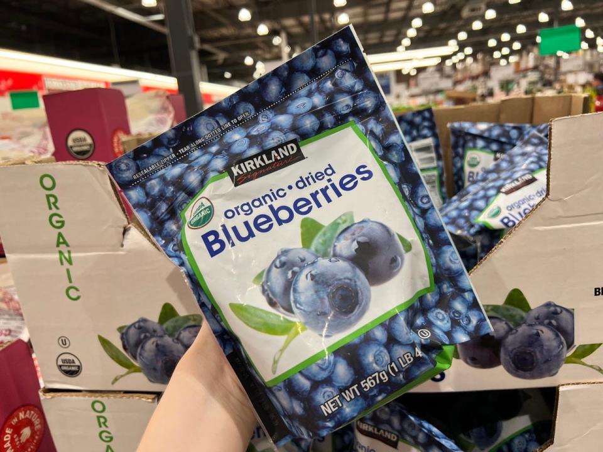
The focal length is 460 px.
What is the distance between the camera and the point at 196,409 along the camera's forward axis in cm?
55

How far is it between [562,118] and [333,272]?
0.31m

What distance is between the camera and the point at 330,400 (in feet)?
1.50

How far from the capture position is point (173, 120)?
6.86ft

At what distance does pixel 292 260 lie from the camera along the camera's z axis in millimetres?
485

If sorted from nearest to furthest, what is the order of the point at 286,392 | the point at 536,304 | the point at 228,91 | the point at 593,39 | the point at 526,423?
the point at 286,392 → the point at 536,304 → the point at 526,423 → the point at 228,91 → the point at 593,39

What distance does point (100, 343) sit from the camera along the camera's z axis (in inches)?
26.5

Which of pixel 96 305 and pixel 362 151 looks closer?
pixel 362 151

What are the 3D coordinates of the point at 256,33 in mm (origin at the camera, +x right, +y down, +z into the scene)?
(-1183, -5069, 12008)

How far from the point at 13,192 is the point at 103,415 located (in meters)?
0.36

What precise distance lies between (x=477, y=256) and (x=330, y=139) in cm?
32

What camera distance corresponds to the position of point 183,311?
2.07ft

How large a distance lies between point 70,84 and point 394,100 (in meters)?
5.69

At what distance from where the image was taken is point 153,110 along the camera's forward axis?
84.5 inches

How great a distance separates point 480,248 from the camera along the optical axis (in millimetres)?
700

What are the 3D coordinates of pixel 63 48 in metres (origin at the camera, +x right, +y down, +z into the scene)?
(-5.04, -3.75, 9.64)

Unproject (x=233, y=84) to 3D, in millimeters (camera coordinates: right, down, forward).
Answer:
(-2938, -6164, 19844)

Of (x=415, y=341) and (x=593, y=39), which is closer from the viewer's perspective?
(x=415, y=341)

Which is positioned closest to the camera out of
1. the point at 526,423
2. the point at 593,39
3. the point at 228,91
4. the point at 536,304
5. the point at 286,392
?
the point at 286,392

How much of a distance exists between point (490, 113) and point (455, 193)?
224 millimetres

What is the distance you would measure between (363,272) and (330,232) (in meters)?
0.06

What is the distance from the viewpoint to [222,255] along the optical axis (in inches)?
19.3
